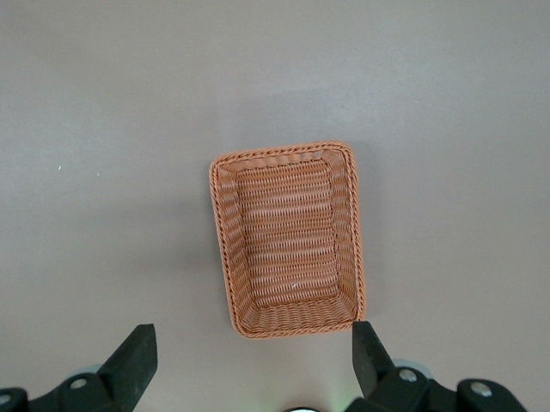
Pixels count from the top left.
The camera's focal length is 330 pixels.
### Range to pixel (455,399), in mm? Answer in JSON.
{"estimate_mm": 98}

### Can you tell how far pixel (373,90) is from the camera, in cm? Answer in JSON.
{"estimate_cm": 57.3}

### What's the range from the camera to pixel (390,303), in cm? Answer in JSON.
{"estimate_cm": 64.5}

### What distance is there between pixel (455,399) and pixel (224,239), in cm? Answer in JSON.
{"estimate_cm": 50.3}

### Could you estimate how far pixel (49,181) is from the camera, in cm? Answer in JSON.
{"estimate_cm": 62.2}

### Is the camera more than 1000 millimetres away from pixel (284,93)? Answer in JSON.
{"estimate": false}

